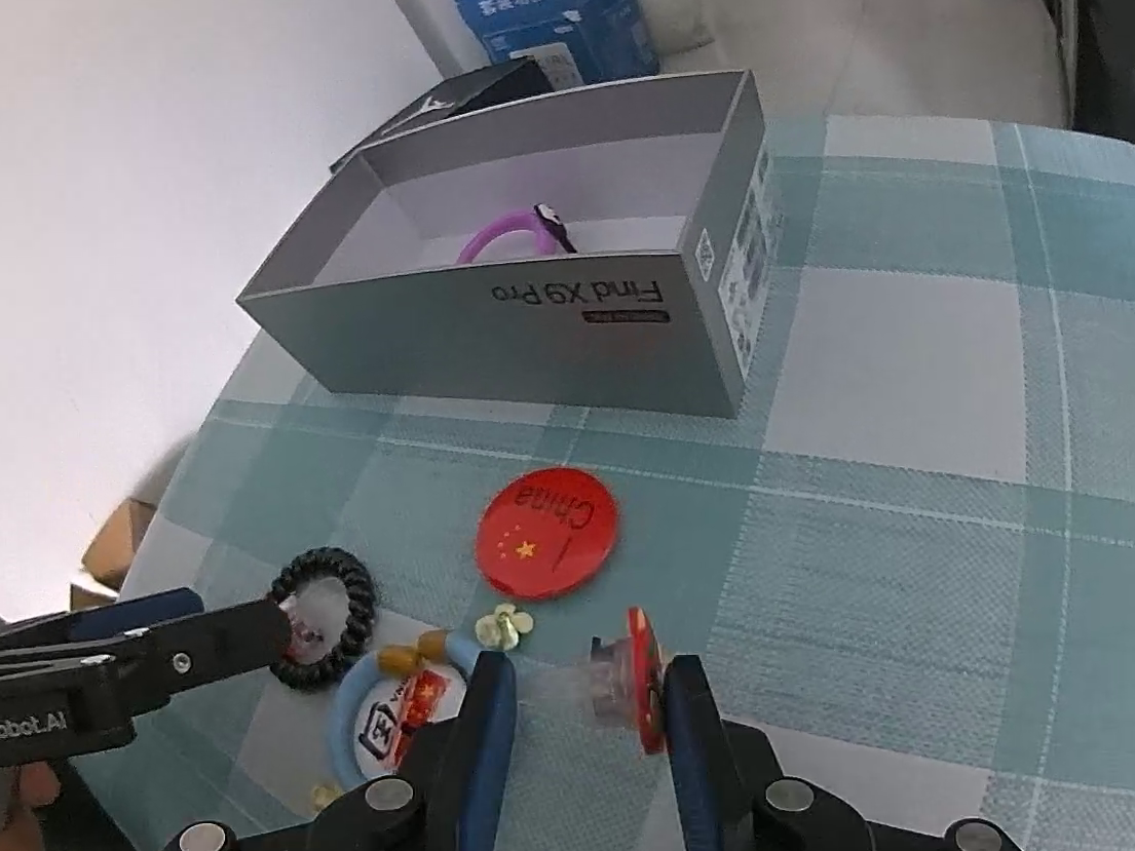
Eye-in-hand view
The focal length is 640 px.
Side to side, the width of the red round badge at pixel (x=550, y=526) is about 4 cm.
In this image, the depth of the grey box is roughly 21 cm.
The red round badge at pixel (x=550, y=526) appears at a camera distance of 18 cm.
